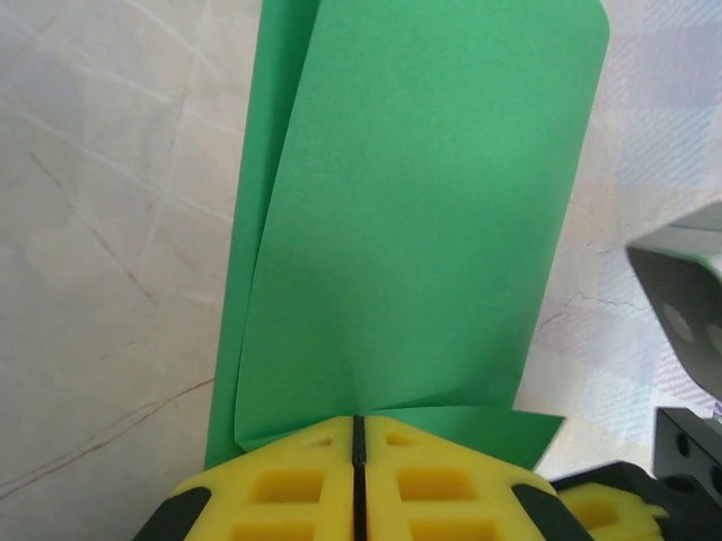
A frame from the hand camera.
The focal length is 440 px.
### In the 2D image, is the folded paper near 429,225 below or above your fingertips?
above

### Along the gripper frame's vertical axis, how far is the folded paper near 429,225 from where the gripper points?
0.039 meters up

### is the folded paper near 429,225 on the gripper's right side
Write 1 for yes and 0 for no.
1

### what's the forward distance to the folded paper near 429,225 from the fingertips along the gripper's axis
0.022 meters

